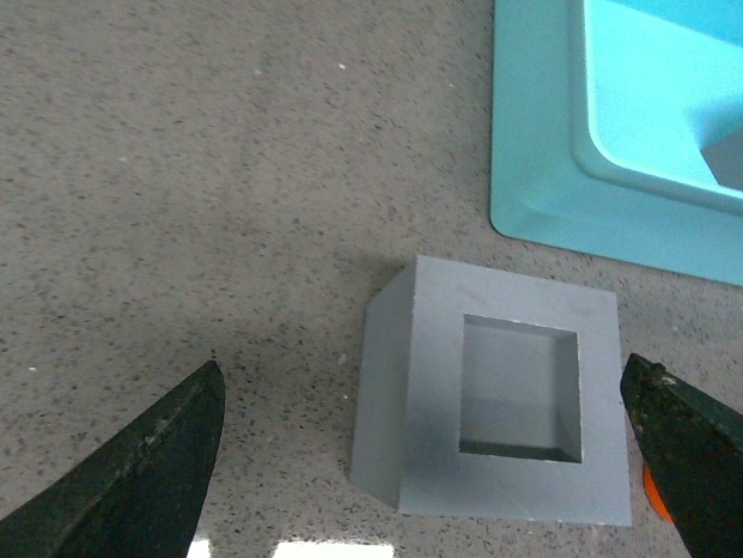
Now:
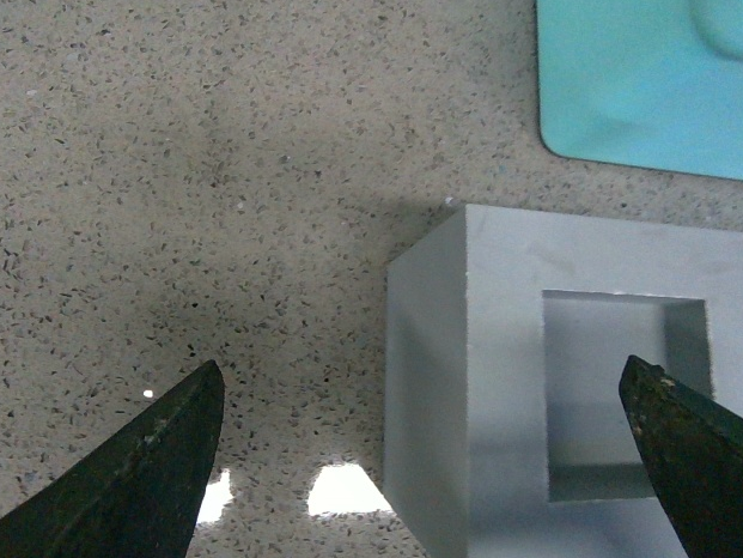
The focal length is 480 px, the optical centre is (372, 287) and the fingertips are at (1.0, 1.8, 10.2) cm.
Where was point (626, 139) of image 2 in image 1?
[554, 233]
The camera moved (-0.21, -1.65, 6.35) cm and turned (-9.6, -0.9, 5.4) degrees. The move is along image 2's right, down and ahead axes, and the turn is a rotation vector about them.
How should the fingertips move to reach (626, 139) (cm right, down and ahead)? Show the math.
Same point in image 1: (554, 233)
Lens distortion: small
With the camera's turn undone = (554, 233) rotated by (9.6, 0.9, -5.4) degrees = (560, 130)
Disparity in x = 560 - 626 = -66 px
Pixels from centre = 560 - 372 = 188 px
Depth = (focal length * move right - pixels from centre * move ahead) / disparity = (480 * (-0.21) - 188 * 6.35) / (-66) = (-100.8 - 1193.8) / (-66) = -1294.6 / (-66) = 19.6 cm
Right of the camera = (x - centre x) * depth / focal length = (626 - 372) * 19.6 / 480 = 10.4 cm
Down from the camera = (y - centre y) * depth / focal length = (139 - 287) * 19.6 / 480 = -6.0 cm
Offset = (right, down, depth) - fingertips = (10.4, -6.0, 19.6) - (1.0, 1.8, 10.2) = (9.4, -7.8, 9.4) cm
Would the fingertips close on that exact spot? no
